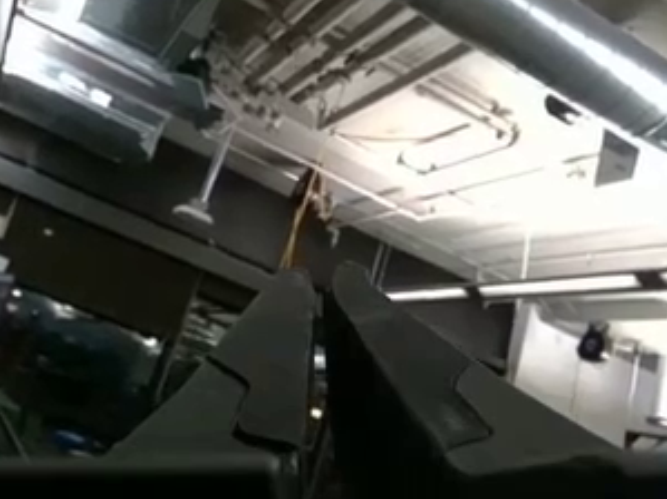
How far from the camera would you say pixel column 201, row 306 is (feet)? Digits only. -> 14.6
Can you see whether pixel column 159, row 270 or pixel column 509, row 5 is farther from the camera? -> pixel column 159, row 270
Compute the depth of pixel column 663, row 128 in camera coordinates. Answer in feet. Digits only. -> 8.2
